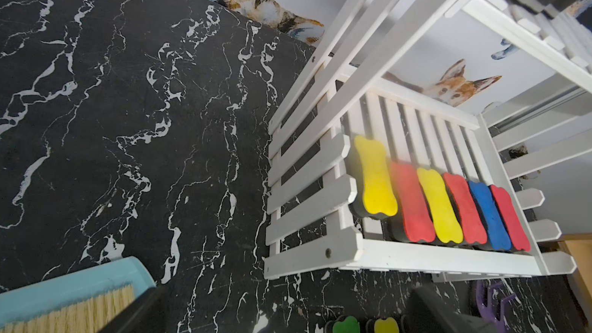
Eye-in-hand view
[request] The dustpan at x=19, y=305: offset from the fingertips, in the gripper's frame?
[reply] 0.218 metres to the left; 0.104 metres down; 0.069 metres forward
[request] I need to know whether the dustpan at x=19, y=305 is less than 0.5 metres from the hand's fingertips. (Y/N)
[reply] Y
